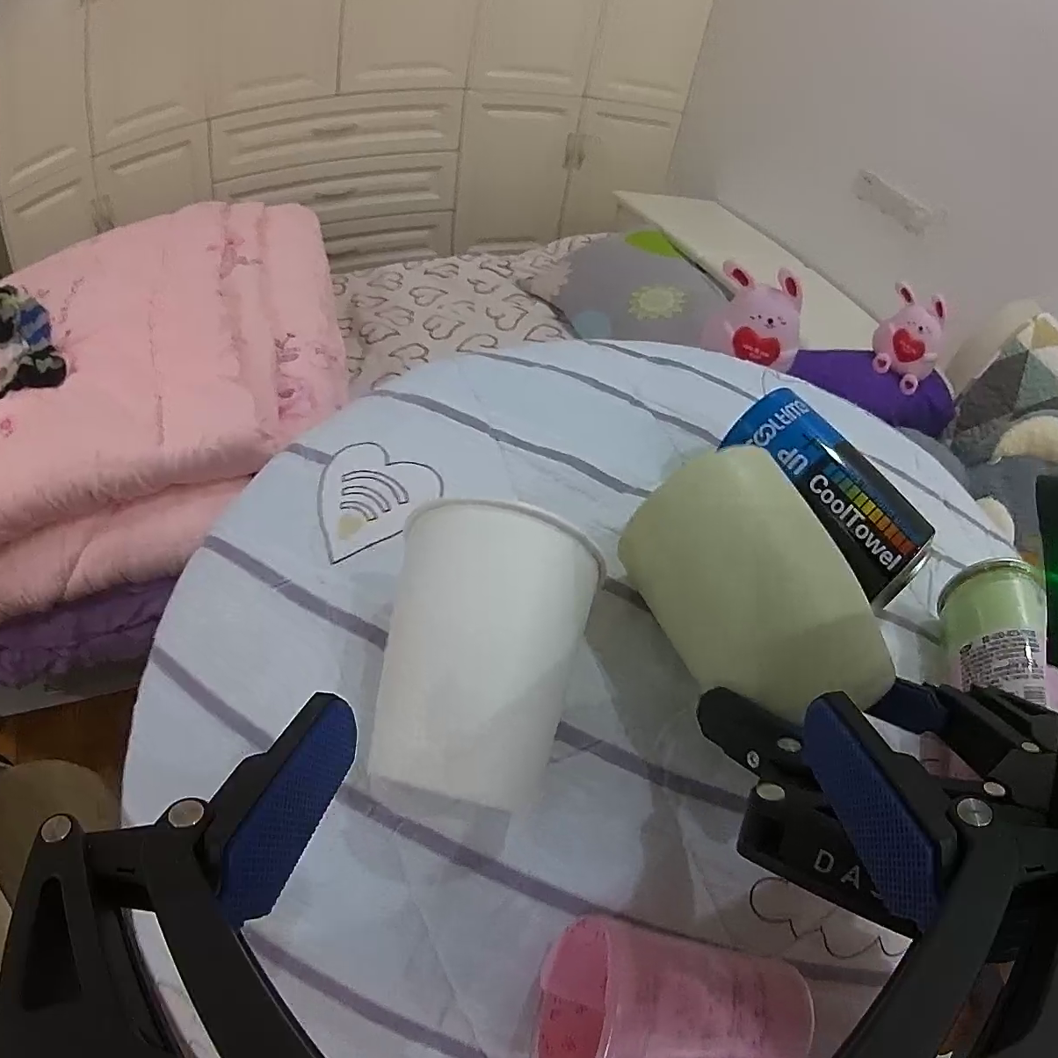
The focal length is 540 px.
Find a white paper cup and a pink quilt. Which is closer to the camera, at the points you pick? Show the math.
White paper cup: at (497, 583), depth ≈ 15.7 cm
Pink quilt: at (194, 329), depth ≈ 58.1 cm
Depths: 15.7 < 58.1
Closer: white paper cup
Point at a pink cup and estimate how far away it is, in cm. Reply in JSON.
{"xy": [658, 992], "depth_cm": 10.1}
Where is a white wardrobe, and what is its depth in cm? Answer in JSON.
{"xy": [438, 107], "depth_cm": 121.8}
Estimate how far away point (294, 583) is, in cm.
20.8
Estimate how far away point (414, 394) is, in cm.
28.9
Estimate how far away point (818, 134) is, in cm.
106.2
